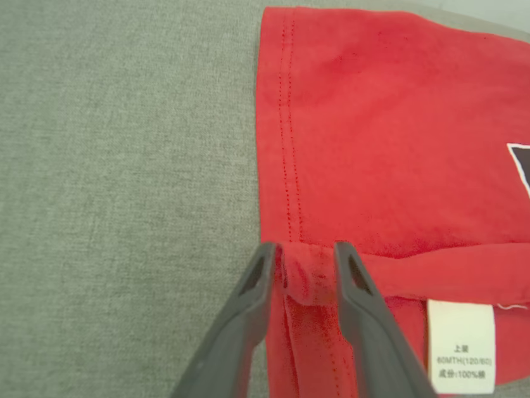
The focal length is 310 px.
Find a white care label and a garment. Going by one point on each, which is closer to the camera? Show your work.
White care label: pixel (460, 345), depth ≈ 10.5 cm
Garment: pixel (434, 127), depth ≈ 16.3 cm
Compare the depths: 10.5 < 16.3
Closer to the camera: white care label
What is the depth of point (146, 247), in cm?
11.6
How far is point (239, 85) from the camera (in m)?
0.15
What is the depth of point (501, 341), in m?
0.11
